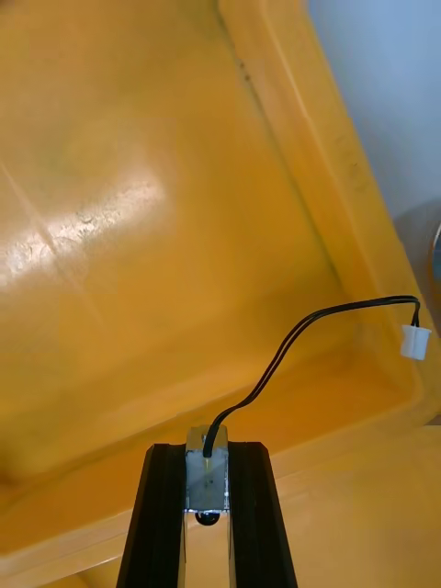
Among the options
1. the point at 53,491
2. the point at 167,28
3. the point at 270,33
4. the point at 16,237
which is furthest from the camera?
the point at 53,491

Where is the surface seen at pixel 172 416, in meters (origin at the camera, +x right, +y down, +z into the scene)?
(-0.029, 0.095, 0.262)

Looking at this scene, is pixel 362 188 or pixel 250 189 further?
pixel 250 189

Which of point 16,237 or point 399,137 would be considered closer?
point 399,137

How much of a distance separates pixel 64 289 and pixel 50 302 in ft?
0.046

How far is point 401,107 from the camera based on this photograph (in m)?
0.198

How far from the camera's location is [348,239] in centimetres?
16.6

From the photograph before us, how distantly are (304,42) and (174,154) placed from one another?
0.096 metres

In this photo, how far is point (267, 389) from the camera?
24.2cm

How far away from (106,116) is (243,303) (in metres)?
0.139

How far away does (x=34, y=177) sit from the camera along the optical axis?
218mm

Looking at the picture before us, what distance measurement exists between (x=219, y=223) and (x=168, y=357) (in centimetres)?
9.8

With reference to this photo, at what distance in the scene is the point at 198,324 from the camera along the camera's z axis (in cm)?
24.0

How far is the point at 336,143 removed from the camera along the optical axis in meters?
0.144

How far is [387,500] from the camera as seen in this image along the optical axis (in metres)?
0.272

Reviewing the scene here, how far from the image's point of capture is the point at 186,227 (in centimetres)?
22.2

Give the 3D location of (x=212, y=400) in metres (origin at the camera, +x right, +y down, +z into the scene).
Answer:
(0.001, 0.081, 0.256)

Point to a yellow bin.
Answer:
(138, 185)
